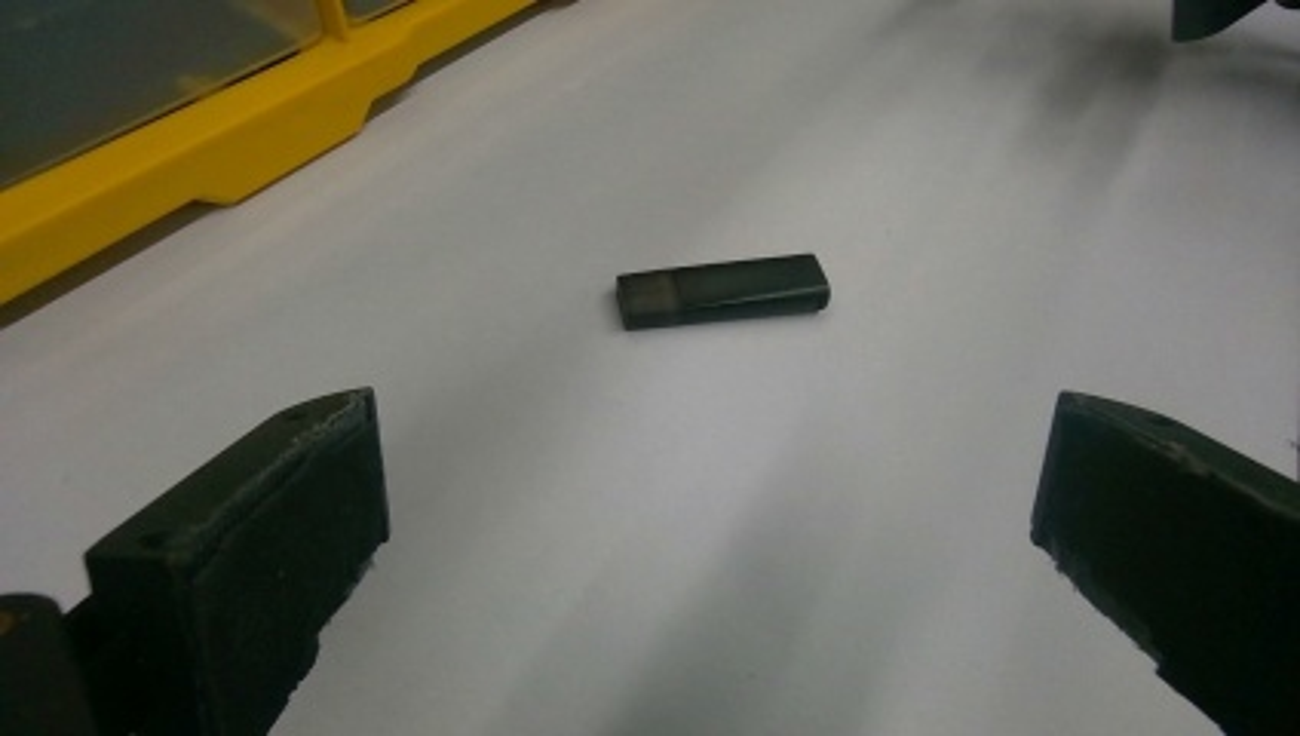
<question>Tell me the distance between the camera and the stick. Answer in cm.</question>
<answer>About 19.0 cm</answer>
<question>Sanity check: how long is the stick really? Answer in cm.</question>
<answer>About 6.2 cm</answer>
